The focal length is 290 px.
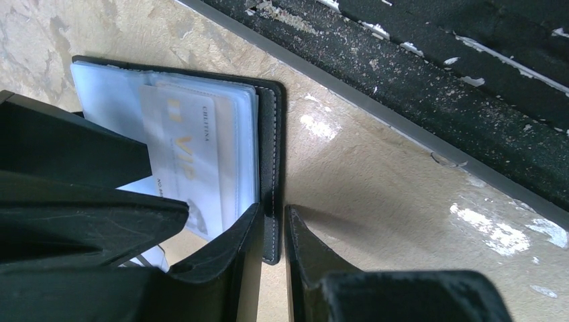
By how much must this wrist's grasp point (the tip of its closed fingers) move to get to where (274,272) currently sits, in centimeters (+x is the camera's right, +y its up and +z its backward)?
(-0.1, -4.4, -3.1)

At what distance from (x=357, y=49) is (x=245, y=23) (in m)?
0.058

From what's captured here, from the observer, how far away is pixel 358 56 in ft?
0.399

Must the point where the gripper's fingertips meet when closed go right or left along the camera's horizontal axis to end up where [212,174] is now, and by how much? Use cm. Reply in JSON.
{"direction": "left", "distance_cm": 3.3}

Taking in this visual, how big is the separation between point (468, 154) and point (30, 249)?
0.542ft

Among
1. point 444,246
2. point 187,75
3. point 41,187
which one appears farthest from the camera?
point 187,75

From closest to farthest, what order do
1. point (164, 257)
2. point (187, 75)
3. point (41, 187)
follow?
point (41, 187) < point (187, 75) < point (164, 257)

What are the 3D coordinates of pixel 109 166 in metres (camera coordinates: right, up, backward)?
(-0.104, -0.002, -0.166)

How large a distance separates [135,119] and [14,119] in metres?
0.053

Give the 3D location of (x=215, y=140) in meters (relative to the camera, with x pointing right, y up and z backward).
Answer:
(-0.036, 0.011, -0.143)

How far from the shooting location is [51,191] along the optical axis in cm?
9.7

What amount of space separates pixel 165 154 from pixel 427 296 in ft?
0.523

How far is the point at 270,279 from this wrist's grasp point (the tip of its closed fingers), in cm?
6.2

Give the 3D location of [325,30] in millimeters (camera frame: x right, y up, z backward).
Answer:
(16, 57, -124)

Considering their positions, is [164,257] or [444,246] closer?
[444,246]

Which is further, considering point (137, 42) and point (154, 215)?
point (137, 42)

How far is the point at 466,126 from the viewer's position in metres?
0.111

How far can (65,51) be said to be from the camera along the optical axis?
0.201m

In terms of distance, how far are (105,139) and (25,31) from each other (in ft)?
0.464

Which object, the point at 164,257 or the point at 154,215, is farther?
the point at 164,257

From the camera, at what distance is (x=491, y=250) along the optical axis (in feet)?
0.354

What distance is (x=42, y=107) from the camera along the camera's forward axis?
150 millimetres

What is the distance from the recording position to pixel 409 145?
4.24 inches

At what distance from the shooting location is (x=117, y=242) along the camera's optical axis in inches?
4.53

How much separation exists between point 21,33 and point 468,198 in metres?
0.317

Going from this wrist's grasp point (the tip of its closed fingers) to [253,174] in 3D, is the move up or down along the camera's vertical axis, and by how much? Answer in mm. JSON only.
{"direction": "up", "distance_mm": 19}

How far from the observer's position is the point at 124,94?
0.535 ft
